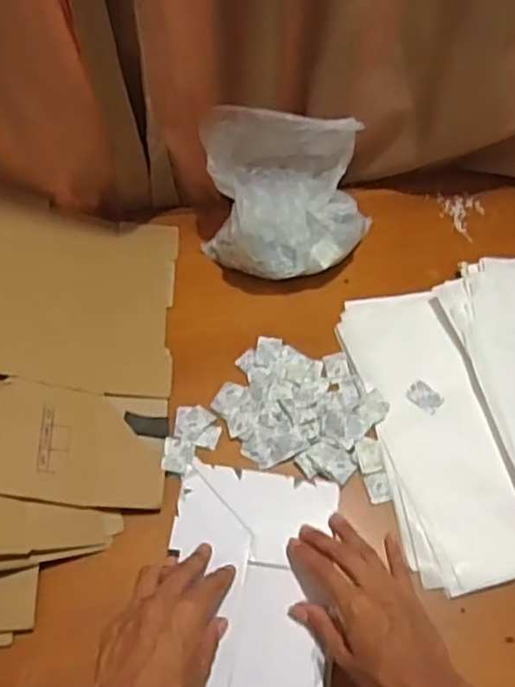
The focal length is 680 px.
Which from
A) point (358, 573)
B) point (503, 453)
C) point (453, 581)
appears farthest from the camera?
point (503, 453)

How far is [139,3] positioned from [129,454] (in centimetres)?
46.3

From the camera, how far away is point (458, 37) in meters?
0.783

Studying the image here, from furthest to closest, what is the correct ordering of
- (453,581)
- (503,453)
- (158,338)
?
1. (158,338)
2. (503,453)
3. (453,581)

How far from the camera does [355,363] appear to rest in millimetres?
835

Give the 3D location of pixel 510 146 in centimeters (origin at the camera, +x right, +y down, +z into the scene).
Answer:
(36.1, -28.1, 98.7)

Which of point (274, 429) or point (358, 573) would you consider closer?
point (358, 573)

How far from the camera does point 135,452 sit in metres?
0.767

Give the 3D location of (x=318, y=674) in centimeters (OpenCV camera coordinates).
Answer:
(5.0, 27.2, 55.2)

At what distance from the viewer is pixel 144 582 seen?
54.2 cm

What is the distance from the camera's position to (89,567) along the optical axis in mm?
713

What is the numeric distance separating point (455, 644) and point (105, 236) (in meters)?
0.643

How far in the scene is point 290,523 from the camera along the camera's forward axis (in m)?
0.616

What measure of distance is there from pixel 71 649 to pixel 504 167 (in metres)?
0.846

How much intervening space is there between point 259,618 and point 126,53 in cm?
55.3

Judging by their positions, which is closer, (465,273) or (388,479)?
(388,479)

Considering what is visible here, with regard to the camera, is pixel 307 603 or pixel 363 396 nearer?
pixel 307 603

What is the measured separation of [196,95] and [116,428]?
1.358ft

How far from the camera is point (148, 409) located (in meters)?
0.800

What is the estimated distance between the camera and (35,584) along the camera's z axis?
689 mm

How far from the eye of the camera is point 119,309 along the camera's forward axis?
856mm

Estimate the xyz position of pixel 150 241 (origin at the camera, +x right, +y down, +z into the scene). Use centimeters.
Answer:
(-14.4, -13.8, 93.0)

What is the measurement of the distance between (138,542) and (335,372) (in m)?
0.305
